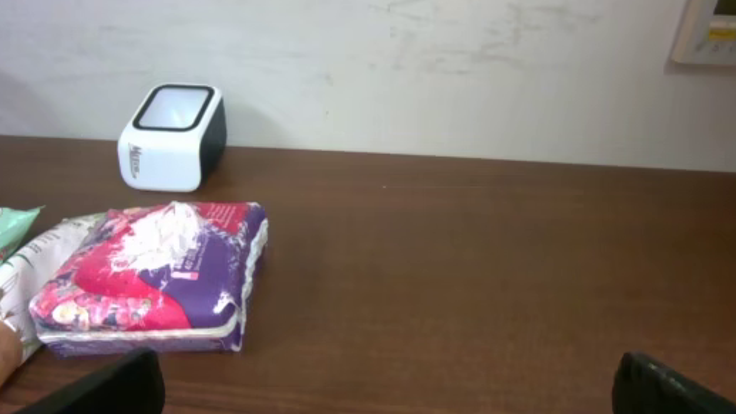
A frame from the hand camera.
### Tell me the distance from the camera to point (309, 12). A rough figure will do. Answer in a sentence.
Point (309, 12) appears at a camera distance of 56 centimeters.

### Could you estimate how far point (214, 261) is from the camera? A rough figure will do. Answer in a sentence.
The photo places point (214, 261) at a depth of 32 centimeters.

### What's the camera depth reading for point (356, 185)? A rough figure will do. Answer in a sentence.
In this image, the depth of point (356, 185) is roughly 55 centimeters.

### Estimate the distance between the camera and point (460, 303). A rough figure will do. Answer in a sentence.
Point (460, 303) has a depth from the camera of 37 centimeters.

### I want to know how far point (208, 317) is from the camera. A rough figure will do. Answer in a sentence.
In camera coordinates, point (208, 317) has a depth of 29 centimeters.

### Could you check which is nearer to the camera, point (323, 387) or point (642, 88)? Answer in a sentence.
Weighing point (323, 387) against point (642, 88) for camera distance, the nearer is point (323, 387).

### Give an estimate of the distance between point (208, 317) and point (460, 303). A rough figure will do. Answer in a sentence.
The 3D distance between point (208, 317) and point (460, 303) comes to 19 centimeters.

